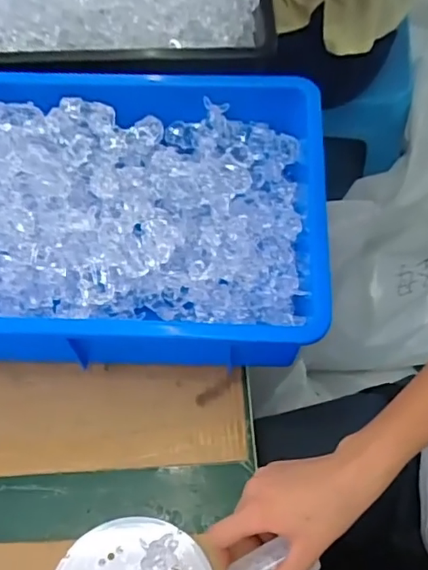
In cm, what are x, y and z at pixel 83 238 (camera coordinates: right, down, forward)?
(-11.2, -3.3, 48.1)

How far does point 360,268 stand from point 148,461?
74.2 cm

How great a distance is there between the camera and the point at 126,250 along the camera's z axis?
467 millimetres

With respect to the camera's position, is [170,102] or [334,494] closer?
[334,494]

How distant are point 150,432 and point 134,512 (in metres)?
0.07

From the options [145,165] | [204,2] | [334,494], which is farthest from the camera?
[204,2]

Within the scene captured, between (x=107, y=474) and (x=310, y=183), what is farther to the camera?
(x=310, y=183)

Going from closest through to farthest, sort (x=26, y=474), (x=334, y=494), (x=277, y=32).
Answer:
(x=334, y=494) < (x=26, y=474) < (x=277, y=32)

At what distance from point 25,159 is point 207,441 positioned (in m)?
0.29

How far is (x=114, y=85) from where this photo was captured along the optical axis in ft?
1.81

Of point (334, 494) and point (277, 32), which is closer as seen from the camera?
point (334, 494)

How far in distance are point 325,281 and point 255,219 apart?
0.09 m

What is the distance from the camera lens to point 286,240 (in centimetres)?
50.2

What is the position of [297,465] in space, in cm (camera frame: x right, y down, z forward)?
(6.3, 13.9, 38.4)

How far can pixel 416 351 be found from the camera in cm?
117.8

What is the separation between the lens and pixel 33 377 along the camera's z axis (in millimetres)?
490

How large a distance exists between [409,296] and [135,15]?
77.1 cm

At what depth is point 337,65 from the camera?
0.97m

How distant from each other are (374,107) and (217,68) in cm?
63.4

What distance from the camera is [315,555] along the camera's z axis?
0.34m

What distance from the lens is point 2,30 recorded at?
1.914ft

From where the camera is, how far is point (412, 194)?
3.448 ft

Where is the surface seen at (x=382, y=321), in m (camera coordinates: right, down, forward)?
(0.364, 0.091, 1.149)
